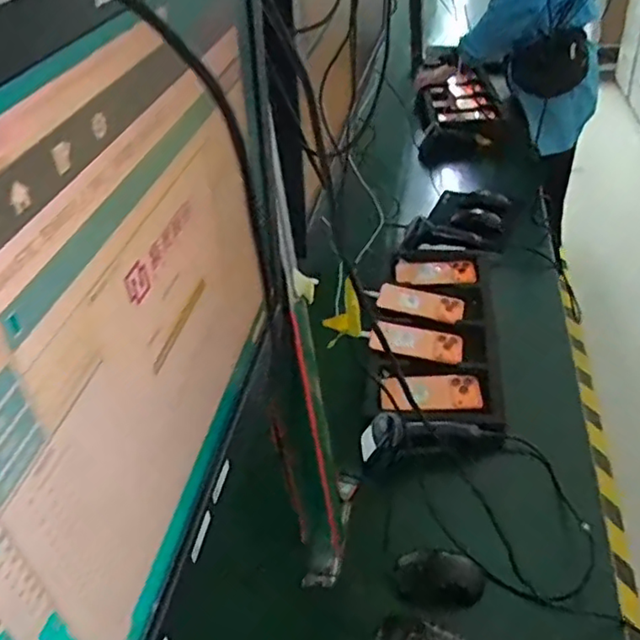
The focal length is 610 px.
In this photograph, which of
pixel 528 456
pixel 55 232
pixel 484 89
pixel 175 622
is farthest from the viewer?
pixel 484 89

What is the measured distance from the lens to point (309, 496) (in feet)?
2.608

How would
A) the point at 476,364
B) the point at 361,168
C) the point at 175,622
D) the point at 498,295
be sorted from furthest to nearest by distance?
the point at 361,168, the point at 498,295, the point at 476,364, the point at 175,622

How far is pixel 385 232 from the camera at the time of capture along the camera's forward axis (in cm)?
141.9

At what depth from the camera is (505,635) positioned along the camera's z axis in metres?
0.762

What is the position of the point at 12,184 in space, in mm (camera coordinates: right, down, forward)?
(-91, -40, 180)

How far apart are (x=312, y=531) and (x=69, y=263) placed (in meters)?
0.660

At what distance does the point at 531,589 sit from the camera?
0.761 m

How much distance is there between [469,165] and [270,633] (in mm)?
1440

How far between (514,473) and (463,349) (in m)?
0.293

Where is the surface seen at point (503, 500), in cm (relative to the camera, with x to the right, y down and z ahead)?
(25.6, 25.3, 84.7)

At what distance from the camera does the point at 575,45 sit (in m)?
1.544

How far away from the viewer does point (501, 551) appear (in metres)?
0.801

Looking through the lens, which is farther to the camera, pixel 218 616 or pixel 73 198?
pixel 218 616

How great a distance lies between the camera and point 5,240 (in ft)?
0.589

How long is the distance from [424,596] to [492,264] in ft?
2.308

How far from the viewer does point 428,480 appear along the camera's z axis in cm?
88.1

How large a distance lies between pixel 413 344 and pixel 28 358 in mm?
905

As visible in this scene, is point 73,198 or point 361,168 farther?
point 361,168

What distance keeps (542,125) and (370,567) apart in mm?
1353

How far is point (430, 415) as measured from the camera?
3.174 ft

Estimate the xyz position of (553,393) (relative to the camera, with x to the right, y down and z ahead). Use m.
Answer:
(0.428, 0.135, 1.110)
